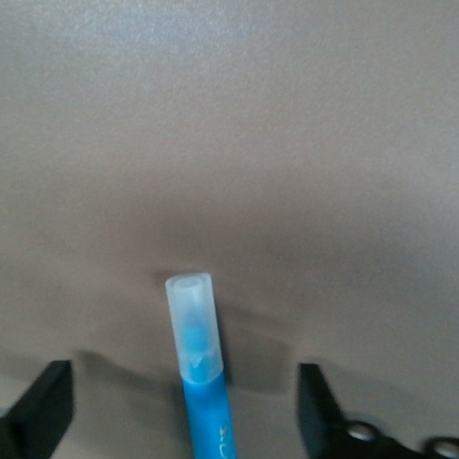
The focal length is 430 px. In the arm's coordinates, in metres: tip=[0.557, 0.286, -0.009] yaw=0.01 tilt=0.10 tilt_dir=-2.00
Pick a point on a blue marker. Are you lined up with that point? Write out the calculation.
Blue marker: at (202, 392)
Where the gripper would land: (189, 378)
Error right in the image ≈ 0.006 m
Error up in the image ≈ 0.002 m
Image right, in the arm's axes = (cos(yaw), sin(yaw)) = (cos(0.01), sin(0.01)) = (1.000, 0.010)
Image up, in the arm's axes = (-sin(yaw), cos(yaw)) = (-0.010, 1.000)
Move = error right × image right + error up × image up = 0.006 × (1.000, 0.010) + 0.002 × (-0.010, 1.000) = (0.006, 0.002) m
Target = tip + move = (0.557, 0.286) + (0.006, 0.002) = (0.563, 0.288) m
Length of the move = √(0.006² + 0.002²) = 0.006 m
Lined up (within 0.02 m)? 0.006 < 0.02, so yes
